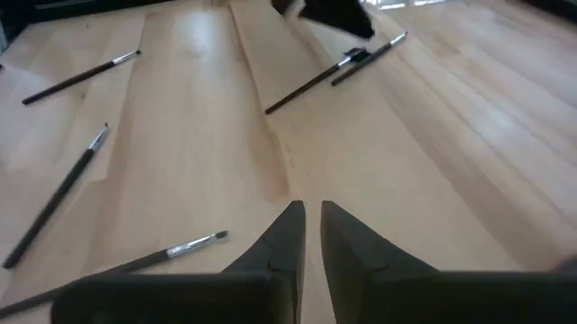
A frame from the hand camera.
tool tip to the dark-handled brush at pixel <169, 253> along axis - 5.9 cm
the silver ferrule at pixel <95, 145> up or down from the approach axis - down
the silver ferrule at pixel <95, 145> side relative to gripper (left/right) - left
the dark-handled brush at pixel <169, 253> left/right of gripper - left
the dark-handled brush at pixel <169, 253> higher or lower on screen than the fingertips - lower
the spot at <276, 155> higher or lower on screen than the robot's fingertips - higher
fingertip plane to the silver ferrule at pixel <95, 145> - 15.5 cm
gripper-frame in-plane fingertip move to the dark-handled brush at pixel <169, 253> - left: 8.6 cm / down: 6.4 cm
